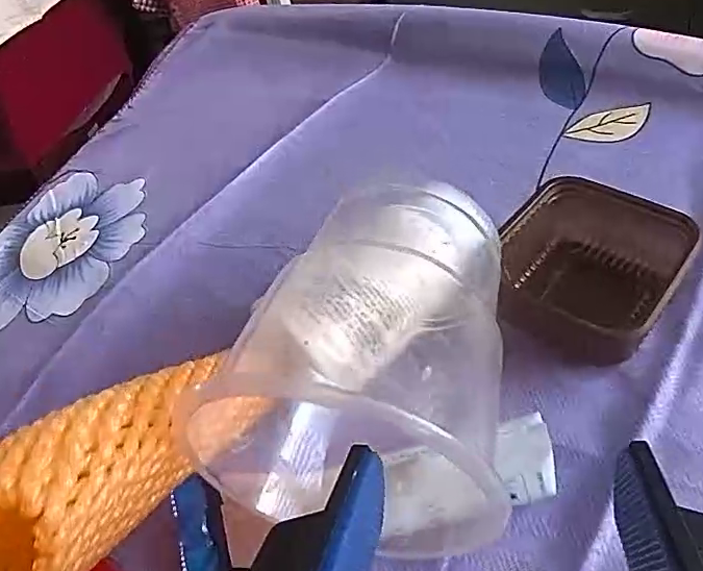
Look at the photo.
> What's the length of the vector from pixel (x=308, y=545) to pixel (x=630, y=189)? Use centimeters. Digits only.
24.6
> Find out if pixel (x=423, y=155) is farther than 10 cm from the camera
Yep
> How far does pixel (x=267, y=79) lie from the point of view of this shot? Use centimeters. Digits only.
44.2
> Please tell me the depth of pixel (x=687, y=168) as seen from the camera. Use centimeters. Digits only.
27.7
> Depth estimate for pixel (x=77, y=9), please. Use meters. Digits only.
1.220
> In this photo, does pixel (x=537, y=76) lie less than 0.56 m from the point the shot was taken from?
Yep
